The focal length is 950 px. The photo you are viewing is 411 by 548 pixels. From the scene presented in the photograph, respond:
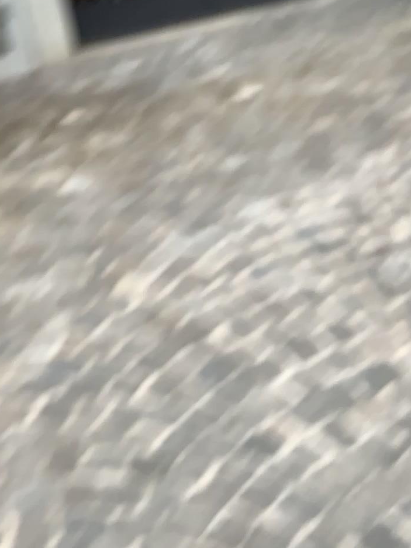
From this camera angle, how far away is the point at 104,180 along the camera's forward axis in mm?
3606

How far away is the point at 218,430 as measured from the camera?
218 cm

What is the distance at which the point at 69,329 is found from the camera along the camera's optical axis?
265 centimetres

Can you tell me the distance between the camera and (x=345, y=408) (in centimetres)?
216

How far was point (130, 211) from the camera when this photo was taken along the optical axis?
3.30 metres

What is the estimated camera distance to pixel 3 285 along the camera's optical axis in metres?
2.95

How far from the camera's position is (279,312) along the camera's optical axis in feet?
8.40

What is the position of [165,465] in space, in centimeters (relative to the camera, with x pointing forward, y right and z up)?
(210, -9, -42)

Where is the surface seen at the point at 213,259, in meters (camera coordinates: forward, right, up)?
(2.88, 0.03, 0.05)

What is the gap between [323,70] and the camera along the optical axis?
4452 mm

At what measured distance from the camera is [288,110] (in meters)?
4.02
